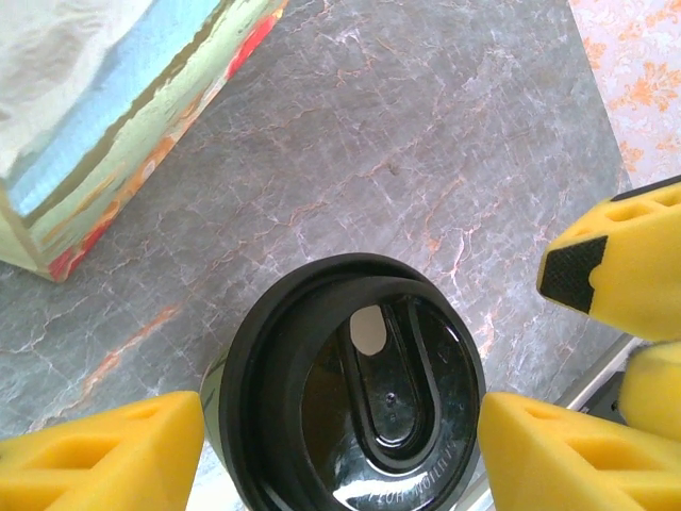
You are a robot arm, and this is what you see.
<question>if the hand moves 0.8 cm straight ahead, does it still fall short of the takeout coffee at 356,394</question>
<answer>Yes</answer>
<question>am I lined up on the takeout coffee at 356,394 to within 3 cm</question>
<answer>Yes</answer>
